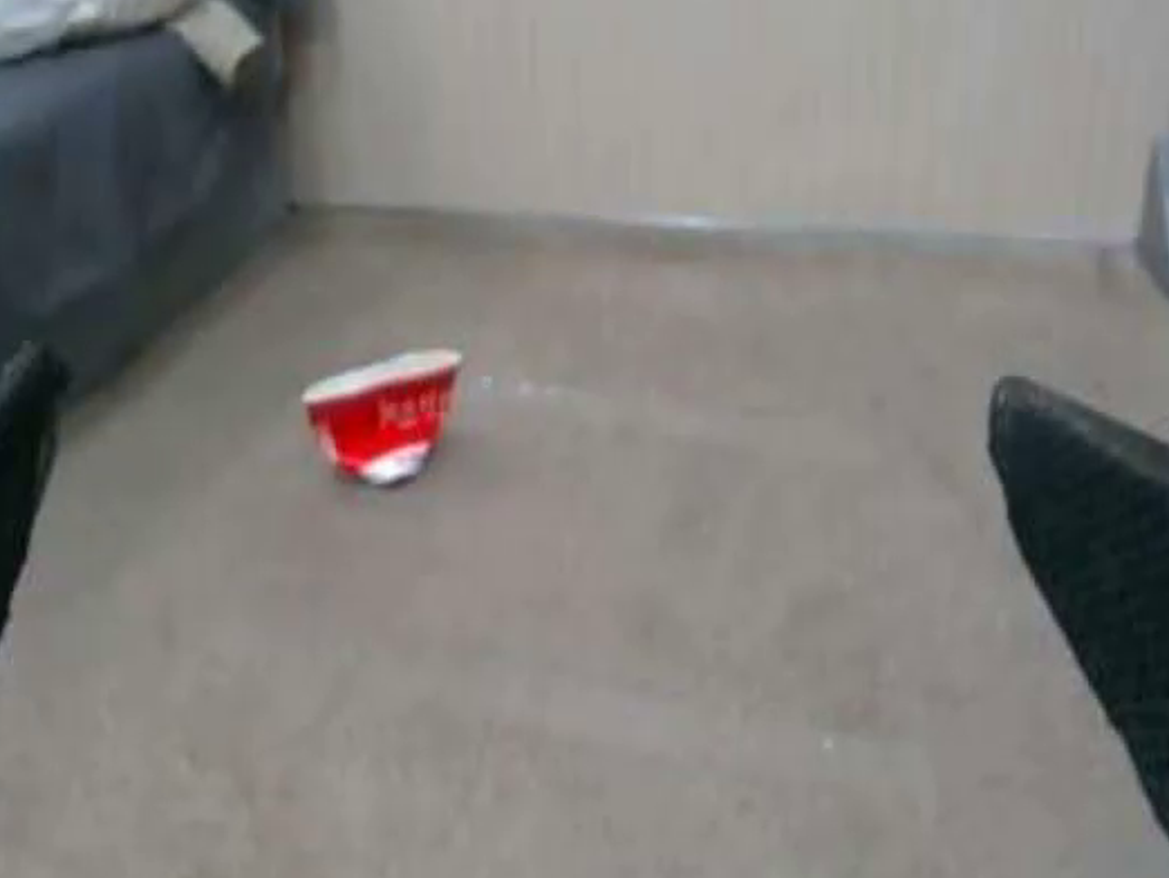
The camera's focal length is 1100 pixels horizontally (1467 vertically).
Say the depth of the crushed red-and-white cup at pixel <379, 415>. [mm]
1088 millimeters
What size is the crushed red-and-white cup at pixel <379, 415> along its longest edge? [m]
0.133 meters
